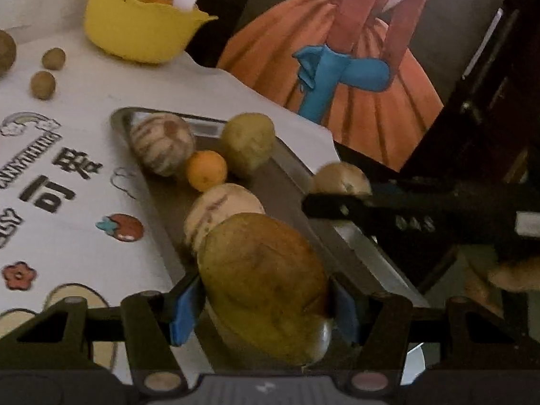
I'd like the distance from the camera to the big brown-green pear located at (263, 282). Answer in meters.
0.127 m
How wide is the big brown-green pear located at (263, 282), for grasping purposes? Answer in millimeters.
49 mm
